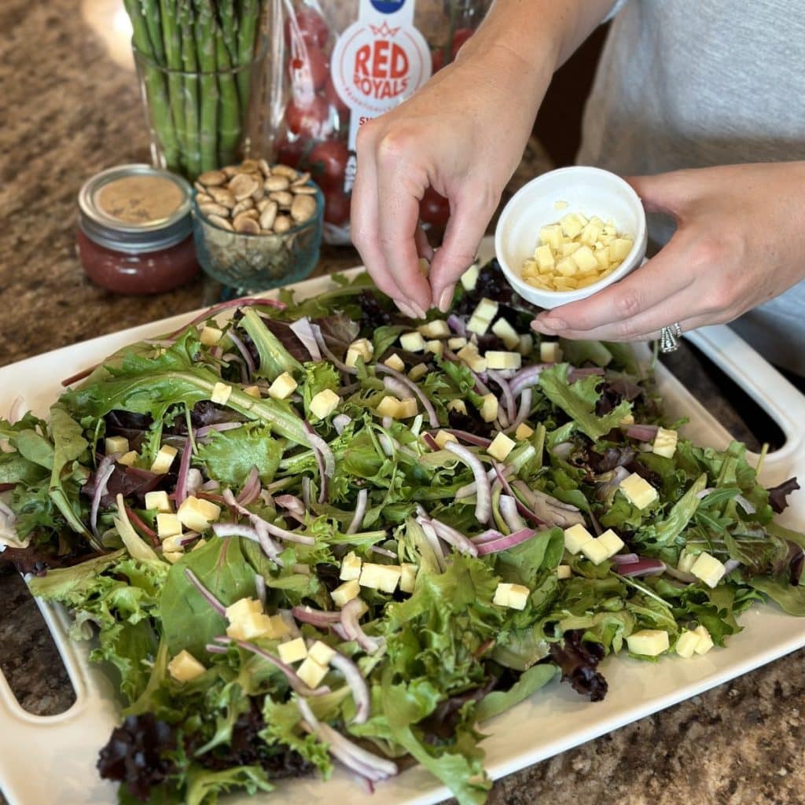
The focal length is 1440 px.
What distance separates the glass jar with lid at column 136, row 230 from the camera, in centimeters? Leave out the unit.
89.4

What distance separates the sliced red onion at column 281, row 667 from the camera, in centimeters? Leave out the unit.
66.5

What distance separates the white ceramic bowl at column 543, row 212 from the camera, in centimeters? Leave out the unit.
78.4

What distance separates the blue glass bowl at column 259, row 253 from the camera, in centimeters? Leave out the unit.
89.4

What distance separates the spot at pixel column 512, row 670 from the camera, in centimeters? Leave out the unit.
70.5

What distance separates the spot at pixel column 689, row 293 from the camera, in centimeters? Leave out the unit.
71.5

